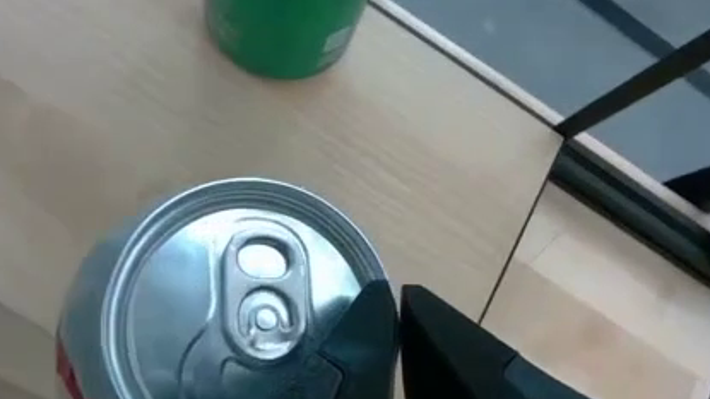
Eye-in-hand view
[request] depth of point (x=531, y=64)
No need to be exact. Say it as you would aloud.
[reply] One hundred thirty-seven centimetres.
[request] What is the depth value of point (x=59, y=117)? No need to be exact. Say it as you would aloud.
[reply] Twenty-two centimetres.
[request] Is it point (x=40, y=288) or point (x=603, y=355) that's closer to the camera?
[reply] Point (x=40, y=288).
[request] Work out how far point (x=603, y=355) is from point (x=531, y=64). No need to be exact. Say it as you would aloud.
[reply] One hundred eighteen centimetres.
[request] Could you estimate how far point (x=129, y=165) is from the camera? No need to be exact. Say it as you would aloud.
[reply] Twenty-two centimetres.
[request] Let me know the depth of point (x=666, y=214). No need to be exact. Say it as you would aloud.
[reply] Thirty-two centimetres.
